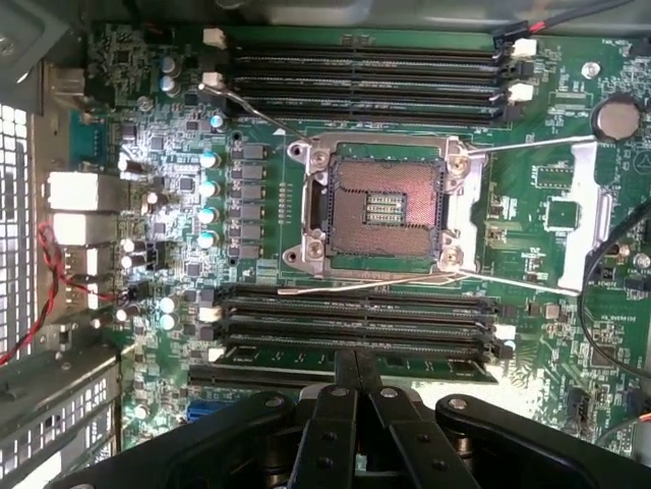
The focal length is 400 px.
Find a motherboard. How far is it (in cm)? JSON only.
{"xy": [245, 229], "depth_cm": 20.7}
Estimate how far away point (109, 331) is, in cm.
22.2
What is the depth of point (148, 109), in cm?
21.0
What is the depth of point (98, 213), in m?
0.198
